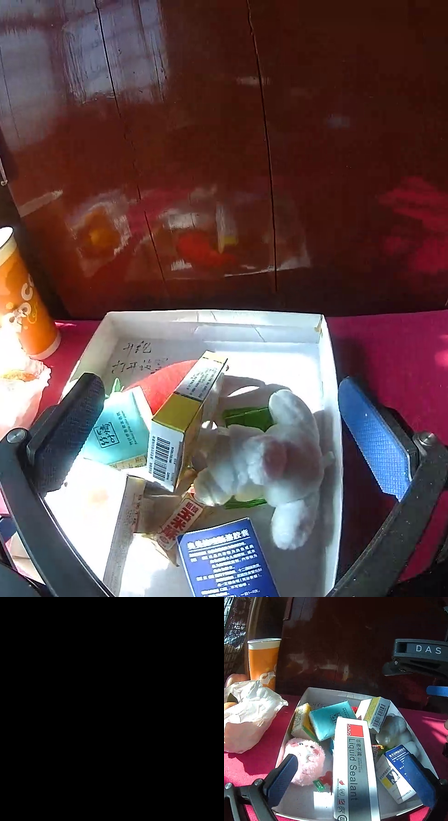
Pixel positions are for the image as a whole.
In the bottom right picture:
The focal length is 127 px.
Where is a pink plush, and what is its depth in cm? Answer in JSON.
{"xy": [306, 761], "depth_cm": 15.0}
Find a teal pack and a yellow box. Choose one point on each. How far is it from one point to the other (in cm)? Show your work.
Teal pack: at (331, 719), depth ≈ 20.3 cm
Yellow box: at (374, 709), depth ≈ 19.5 cm
Difference in the image plane ≈ 7.0 cm
Depth difference = 20.3 − 19.5 = 0.8 cm
Total distance = √(difference in the image plane² + depth difference²) = √(7.0² + 0.8²) = 7.0 cm
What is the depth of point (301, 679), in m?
0.334
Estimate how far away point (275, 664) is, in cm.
24.5
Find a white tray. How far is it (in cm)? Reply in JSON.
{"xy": [321, 809], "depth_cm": 13.6}
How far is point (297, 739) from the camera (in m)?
0.173
